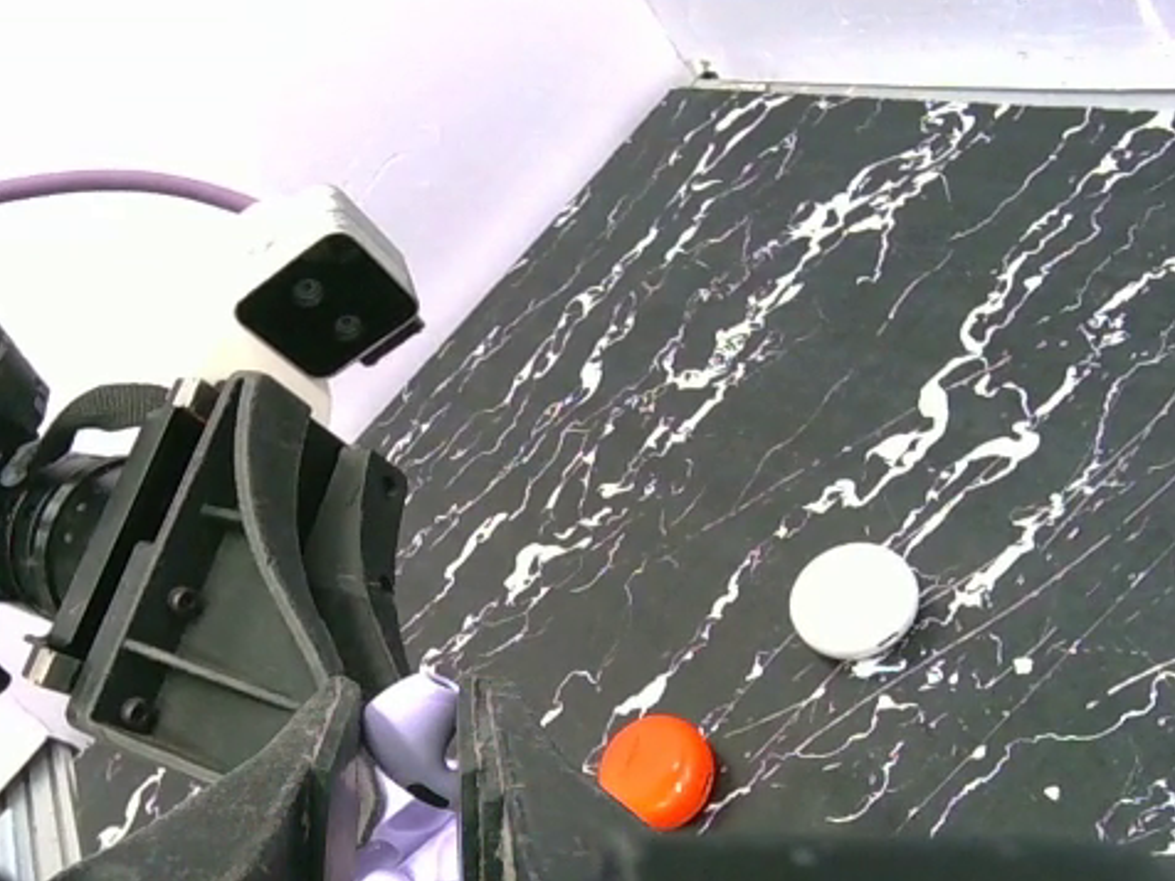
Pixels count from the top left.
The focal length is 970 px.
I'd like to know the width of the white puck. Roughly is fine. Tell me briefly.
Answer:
In reality, the white puck is 49 mm wide.
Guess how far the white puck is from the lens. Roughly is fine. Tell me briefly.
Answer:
The distance between the lens and the white puck is 385 mm.
